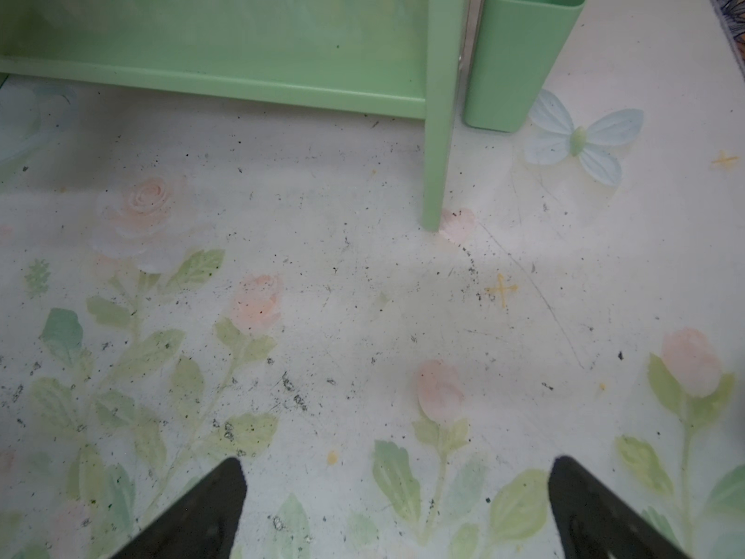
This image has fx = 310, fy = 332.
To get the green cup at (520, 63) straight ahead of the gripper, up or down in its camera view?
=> up
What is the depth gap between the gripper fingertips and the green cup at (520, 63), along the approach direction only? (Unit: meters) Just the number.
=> 0.205
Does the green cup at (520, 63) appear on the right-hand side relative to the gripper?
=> yes
